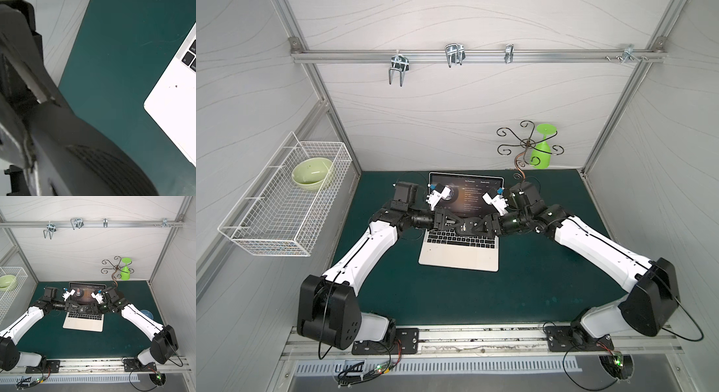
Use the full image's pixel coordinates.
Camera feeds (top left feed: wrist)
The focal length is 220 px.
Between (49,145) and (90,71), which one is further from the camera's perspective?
(90,71)

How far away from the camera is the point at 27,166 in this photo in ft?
0.314

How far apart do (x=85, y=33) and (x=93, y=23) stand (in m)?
0.037

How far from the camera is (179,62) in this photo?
1.138 ft

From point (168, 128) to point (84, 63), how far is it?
299mm

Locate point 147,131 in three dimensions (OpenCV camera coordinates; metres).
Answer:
(0.087, 0.053, 0.369)

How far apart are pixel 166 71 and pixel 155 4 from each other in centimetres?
13.5

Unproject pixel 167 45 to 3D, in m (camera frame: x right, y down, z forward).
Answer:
(0.119, -0.082, 0.378)

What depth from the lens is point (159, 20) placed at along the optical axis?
0.406 metres

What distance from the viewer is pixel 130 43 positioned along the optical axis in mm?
453

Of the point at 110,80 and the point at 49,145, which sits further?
the point at 110,80

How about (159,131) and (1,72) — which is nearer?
(1,72)

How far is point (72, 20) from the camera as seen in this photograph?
2.037ft

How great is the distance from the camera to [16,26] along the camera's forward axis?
0.132 metres

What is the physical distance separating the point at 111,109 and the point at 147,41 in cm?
14.0

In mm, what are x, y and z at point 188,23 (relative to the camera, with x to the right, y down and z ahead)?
(146, -110, 358)

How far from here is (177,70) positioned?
0.346 metres

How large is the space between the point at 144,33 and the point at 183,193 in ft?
0.900

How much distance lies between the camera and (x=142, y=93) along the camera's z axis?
39.8cm

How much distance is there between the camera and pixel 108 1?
54.8 cm

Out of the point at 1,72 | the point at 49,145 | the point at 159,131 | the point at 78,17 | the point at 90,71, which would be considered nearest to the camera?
the point at 49,145

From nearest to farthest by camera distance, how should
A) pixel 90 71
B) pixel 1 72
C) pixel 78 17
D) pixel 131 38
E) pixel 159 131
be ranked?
pixel 1 72 < pixel 159 131 < pixel 131 38 < pixel 90 71 < pixel 78 17

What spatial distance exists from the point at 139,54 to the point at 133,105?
9.2 centimetres
